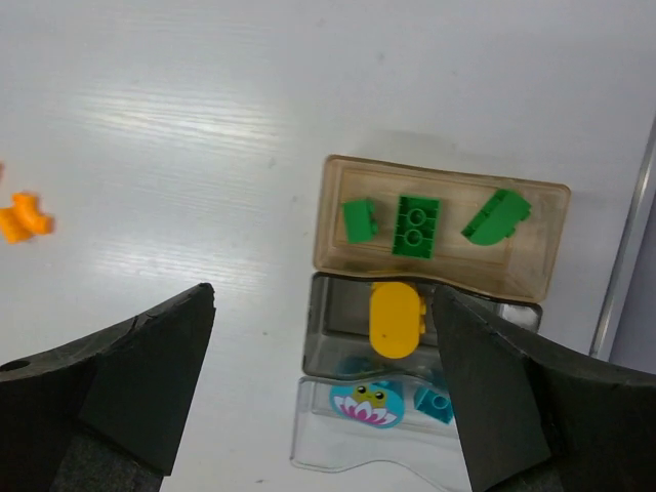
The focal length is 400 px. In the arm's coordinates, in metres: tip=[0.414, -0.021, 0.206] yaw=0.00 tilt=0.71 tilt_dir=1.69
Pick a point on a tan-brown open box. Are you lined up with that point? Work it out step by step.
Tan-brown open box: pixel (330, 220)
Going straight down, the gripper lands at: (352, 233)
Error right in the image ≈ -0.021 m
Error up in the image ≈ 0.006 m
Image right, in the arm's axes = (cos(yaw), sin(yaw)) = (cos(0.00), sin(0.00)) = (1.000, 0.000)
Image up, in the arm's axes = (-sin(yaw), cos(yaw)) = (0.000, 1.000)
Move = error right × image right + error up × image up = -0.021 × (1.000, 0.000) + 0.006 × (0.000, 1.000) = (-0.021, 0.006) m
New position = tip + move = (0.414, -0.021) + (-0.021, 0.006) = (0.393, -0.015) m
Length of the move = √((-0.021)² + 0.006²) = 0.022 m
Lined up (within 0.02 m)? 0.022 ≥ 0.02, so no
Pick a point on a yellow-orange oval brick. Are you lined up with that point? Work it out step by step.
Yellow-orange oval brick: pixel (395, 318)
Going straight down, the gripper lands at: (352, 233)
Error right in the image ≈ 0.034 m
Error up in the image ≈ -0.066 m
Image right, in the arm's axes = (cos(yaw), sin(yaw)) = (cos(0.00), sin(0.00)) = (1.000, 0.000)
Image up, in the arm's axes = (-sin(yaw), cos(yaw)) = (0.000, 1.000)
Move = error right × image right + error up × image up = 0.034 × (1.000, 0.000) + (-0.066) × (0.000, 1.000) = (0.034, -0.066) m
New position = tip + move = (0.414, -0.021) + (0.034, -0.066) = (0.448, -0.087) m
Length of the move = √(0.034² + (-0.066)²) = 0.074 m
Lined up (within 0.02 m)? 0.074 ≥ 0.02, so no
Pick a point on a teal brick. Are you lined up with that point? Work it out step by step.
Teal brick: pixel (436, 405)
Going straight down, the gripper lands at: (352, 233)
Error right in the image ≈ 0.070 m
Error up in the image ≈ -0.145 m
Image right, in the arm's axes = (cos(yaw), sin(yaw)) = (cos(0.00), sin(0.00)) = (1.000, 0.000)
Image up, in the arm's axes = (-sin(yaw), cos(yaw)) = (0.000, 1.000)
Move = error right × image right + error up × image up = 0.070 × (1.000, 0.000) + (-0.145) × (0.000, 1.000) = (0.070, -0.145) m
New position = tip + move = (0.414, -0.021) + (0.070, -0.145) = (0.484, -0.166) m
Length of the move = √(0.070² + (-0.145)²) = 0.161 m
Lined up (within 0.02 m)? 0.161 ≥ 0.02, so no
